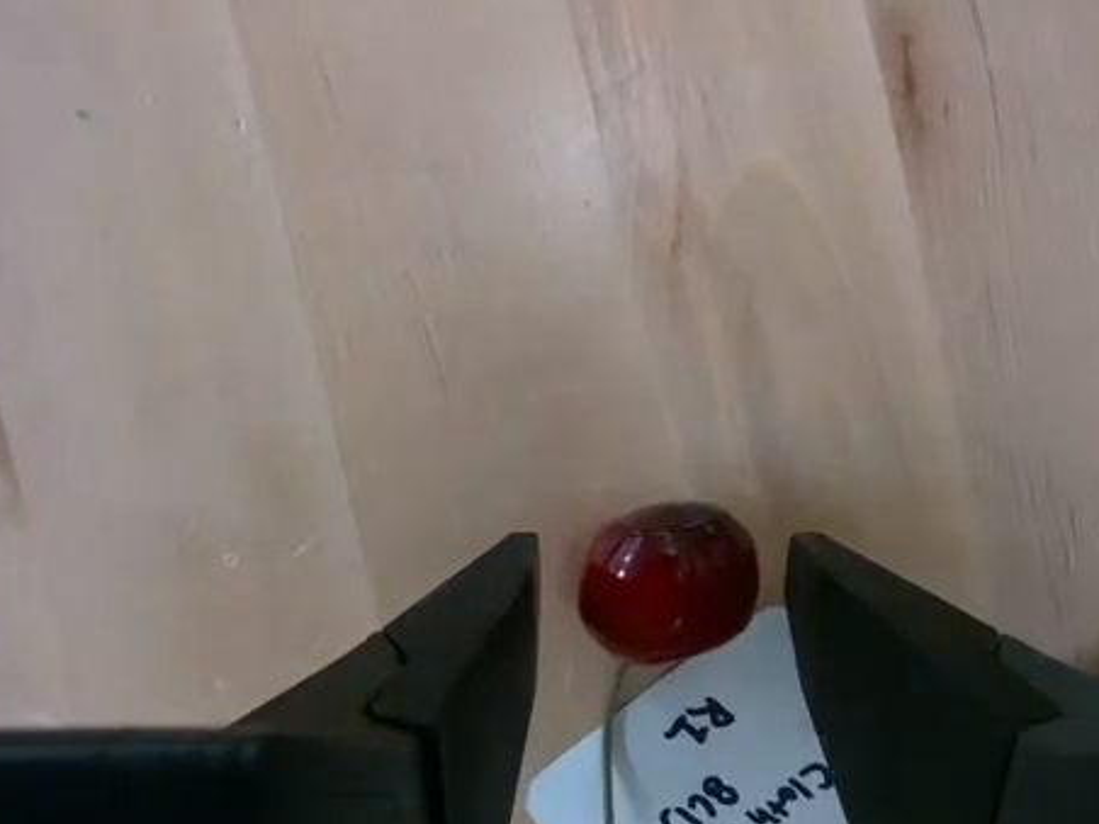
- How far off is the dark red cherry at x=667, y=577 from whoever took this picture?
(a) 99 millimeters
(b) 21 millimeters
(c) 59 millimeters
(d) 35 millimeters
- (a)
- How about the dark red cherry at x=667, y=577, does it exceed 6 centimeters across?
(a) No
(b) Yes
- (a)
